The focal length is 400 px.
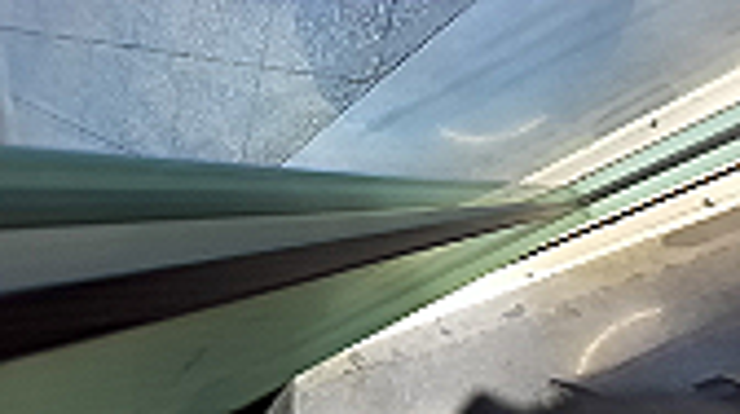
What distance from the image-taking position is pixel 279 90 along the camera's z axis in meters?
1.104

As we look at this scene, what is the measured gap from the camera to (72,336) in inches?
4.74

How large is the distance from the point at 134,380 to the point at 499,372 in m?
1.018

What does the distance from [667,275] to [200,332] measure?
950 millimetres

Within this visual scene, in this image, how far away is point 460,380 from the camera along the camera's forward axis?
107.9 centimetres

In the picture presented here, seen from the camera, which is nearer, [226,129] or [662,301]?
[662,301]

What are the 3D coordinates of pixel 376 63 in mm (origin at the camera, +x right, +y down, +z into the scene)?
(20, -358, 994)

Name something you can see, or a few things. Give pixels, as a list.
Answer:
- pale sill (442, 332)

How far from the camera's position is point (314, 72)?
3.433ft

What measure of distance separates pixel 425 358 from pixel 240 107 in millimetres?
911

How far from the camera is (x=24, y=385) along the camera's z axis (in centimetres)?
12.3

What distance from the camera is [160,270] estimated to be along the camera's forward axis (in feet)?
0.487

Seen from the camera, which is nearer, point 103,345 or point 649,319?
point 103,345

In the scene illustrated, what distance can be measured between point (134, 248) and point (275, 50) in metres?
1.024

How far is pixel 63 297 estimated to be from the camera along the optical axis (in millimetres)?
119

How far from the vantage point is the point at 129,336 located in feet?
0.468

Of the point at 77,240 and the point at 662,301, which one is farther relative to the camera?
the point at 662,301

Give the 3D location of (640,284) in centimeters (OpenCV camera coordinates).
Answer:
(58.3, 16.6, 84.9)
